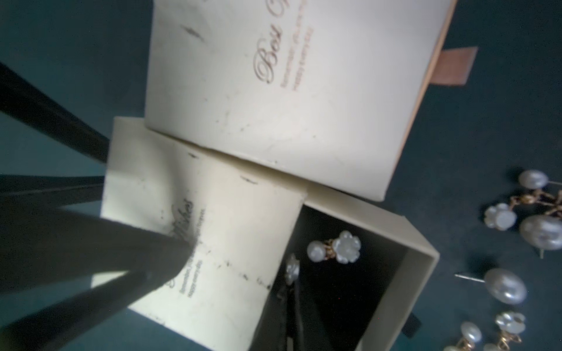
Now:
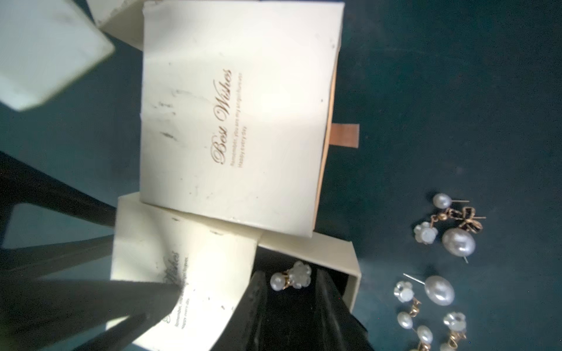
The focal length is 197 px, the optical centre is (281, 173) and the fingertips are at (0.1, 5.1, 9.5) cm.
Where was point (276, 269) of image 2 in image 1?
[313, 238]
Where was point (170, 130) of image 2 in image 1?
[196, 25]
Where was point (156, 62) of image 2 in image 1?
out of view
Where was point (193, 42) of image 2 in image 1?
out of view
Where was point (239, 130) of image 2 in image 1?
[301, 33]
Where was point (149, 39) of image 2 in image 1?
out of view
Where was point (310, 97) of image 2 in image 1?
out of view
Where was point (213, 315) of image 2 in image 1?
[231, 286]
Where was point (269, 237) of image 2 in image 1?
[317, 195]
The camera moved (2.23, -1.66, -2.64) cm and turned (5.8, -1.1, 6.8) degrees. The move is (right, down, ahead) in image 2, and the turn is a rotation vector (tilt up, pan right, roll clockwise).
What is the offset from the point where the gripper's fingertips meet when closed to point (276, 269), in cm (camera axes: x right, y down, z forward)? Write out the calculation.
Same point in image 1: (313, 238)
Lens distortion: small
With the camera's turn undone = (313, 238) rotated by (-5.8, 1.1, -6.8) degrees = (327, 256)
Disparity in x = 327 - 276 = 51 px
Pixels from centre = 327 - 281 = 46 px
Depth = (focal length * move right - pixels from centre * move ahead) / disparity = (197 * 2.23 - 46 * (-2.64)) / 51 = (439.31 - (-121.44)) / 51 = 560.75 / 51 = 11.0 cm
Right of the camera ≈ -0.3 cm
Down from the camera ≈ 5.0 cm
Offset = (right, down, depth) - fingertips = (-0.3, 5.0, 11.0) - (0.1, 5.1, 9.5) = (-0.4, -0.1, 1.5) cm
Is that point where the fingertips would close? maybe
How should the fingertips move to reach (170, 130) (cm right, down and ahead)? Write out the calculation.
Same point in image 1: (196, 25)
Lens distortion: small
With the camera's turn undone = (196, 25) rotated by (-5.8, 1.1, -6.8) degrees = (191, 65)
Disparity in y = 65 - 130 = -65 px
Pixels from centre = 65 - 173 = -108 px
Depth = (focal length * move down - pixels from centre * move ahead) / disparity = (197 * (-1.66) - (-108) * (-2.64)) / (-65) = (-327.02 - 285.12) / (-65) = -612.14 / (-65) = 9.4 cm
Right of the camera ≈ -5.3 cm
Down from the camera ≈ -1.9 cm
Offset = (right, down, depth) - fingertips = (-5.3, -1.9, 9.4) - (0.1, 5.1, 9.5) = (-5.4, -7.0, -0.1) cm
Is that point where the fingertips would close? no
